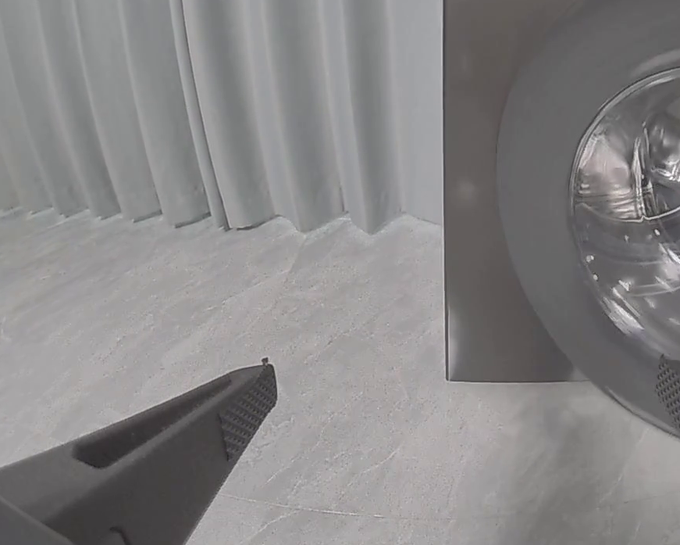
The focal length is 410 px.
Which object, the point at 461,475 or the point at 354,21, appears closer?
the point at 461,475

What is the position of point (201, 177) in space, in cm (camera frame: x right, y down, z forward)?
(-42.2, -26.3, 121.1)

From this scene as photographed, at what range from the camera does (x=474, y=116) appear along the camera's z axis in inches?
16.04

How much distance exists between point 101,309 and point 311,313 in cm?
56.2

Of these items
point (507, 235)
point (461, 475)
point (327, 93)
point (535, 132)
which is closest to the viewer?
point (535, 132)

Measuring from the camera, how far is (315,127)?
3.409ft

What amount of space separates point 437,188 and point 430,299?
29.2 cm

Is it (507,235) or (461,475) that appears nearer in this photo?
(507,235)

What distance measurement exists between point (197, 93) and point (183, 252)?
0.454m

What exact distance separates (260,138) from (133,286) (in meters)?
0.528

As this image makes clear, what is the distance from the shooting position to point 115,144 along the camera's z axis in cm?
119.5

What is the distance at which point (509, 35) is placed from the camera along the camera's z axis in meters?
0.339

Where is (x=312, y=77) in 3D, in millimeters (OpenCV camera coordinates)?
(-87, -478, 958)

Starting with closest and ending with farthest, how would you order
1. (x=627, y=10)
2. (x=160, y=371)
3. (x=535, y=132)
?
(x=627, y=10), (x=535, y=132), (x=160, y=371)

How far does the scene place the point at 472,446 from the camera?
64.6 cm

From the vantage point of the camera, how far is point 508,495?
0.569m

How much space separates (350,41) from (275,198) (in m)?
0.530

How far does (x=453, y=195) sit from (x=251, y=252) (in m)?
0.784

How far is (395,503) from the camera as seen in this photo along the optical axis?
0.604 meters

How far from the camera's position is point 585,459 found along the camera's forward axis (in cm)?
57.2

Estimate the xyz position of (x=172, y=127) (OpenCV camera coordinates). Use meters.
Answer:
(-0.486, -0.378, 1.104)

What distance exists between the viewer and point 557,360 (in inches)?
24.90

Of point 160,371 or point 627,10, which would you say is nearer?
point 627,10
